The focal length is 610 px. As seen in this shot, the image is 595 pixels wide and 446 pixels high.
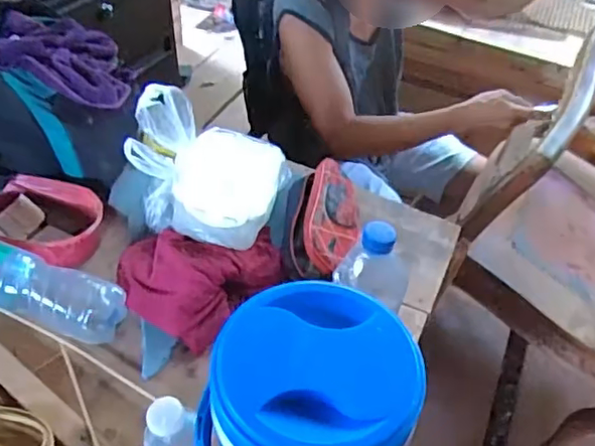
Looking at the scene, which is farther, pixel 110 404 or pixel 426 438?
pixel 426 438

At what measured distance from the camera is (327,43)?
3.728ft

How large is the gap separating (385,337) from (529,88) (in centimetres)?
133.5

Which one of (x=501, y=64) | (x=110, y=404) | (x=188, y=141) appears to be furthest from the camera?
(x=501, y=64)

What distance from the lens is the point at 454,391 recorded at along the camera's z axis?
1446 millimetres

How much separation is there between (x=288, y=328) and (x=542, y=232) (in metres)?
0.883

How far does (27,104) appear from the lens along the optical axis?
0.858 m

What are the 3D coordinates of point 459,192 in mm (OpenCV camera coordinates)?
(400, -74, 1488)

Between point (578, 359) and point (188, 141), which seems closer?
point (188, 141)

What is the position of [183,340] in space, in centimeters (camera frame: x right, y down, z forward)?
(-14.2, 14.8, 77.0)

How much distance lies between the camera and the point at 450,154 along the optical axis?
148.2 cm

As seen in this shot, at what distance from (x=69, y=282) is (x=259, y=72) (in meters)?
0.755

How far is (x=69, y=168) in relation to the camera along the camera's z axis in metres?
0.900

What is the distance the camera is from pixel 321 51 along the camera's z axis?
1.137 meters

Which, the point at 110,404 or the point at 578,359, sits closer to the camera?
the point at 110,404

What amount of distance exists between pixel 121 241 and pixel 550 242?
834 millimetres

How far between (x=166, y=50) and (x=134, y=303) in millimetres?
930

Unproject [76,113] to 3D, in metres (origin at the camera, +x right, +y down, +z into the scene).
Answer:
(-0.318, -0.158, 0.888)

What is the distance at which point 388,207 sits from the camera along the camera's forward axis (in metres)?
0.973

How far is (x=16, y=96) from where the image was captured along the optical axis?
0.852 meters

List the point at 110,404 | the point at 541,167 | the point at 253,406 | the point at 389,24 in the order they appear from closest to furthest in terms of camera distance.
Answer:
the point at 253,406 → the point at 110,404 → the point at 541,167 → the point at 389,24

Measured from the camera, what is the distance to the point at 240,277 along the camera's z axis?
0.786m

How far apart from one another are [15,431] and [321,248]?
16.67 inches
